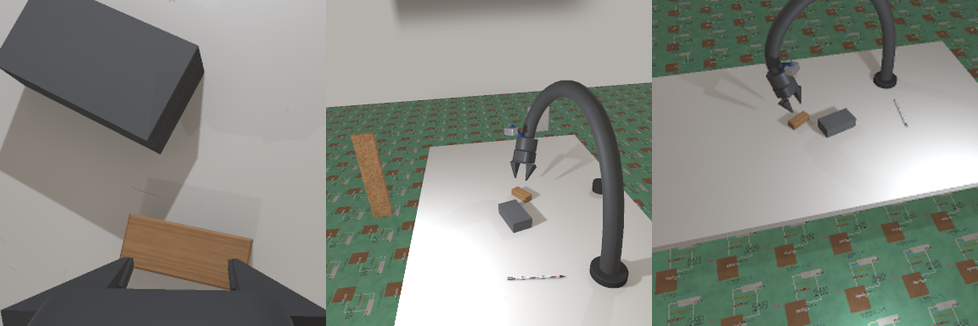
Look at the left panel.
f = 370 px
Operator: Estimate the distance from the camera to the block at (183, 250).
(A) 1.9 inches (B) 8.1 inches (C) 0.9 inches (D) 3.9 inches
Robot: (B) 8.1 inches
Operator: Tell me the distance from the camera to the surface at (107, 116).
(A) 2.9 inches (B) 8.7 inches (C) 1.6 inches (D) 5.0 inches
Robot: (B) 8.7 inches
Operator: Find the depth of the surface at (7, 153).
(A) 16.9 inches (B) 42.9 inches (C) 26.9 inches (D) 10.6 inches
Robot: (D) 10.6 inches
Operator: What's the depth to the surface at (219, 279)?
(A) 1.4 inches (B) 7.8 inches (C) 2.4 inches (D) 4.4 inches
Robot: (B) 7.8 inches
Operator: Is the surface at (56, 162) farther from the camera than the surface at (270, 186)?
(A) No (B) Yes
Robot: (B) Yes
